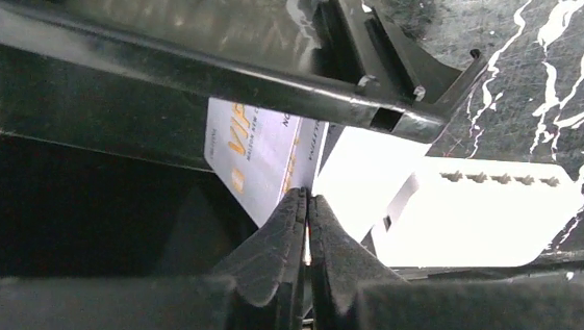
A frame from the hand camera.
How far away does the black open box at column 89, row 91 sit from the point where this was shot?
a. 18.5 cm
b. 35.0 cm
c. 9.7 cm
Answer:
a.
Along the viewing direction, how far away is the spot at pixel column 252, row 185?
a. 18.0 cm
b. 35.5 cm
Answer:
a.
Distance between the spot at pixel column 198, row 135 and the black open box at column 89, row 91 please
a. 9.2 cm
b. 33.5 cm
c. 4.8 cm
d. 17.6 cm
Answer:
c.
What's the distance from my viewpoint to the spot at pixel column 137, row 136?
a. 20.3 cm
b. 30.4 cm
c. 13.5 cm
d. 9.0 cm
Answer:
a.
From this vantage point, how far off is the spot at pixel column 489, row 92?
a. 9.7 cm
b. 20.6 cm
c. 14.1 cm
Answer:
b.
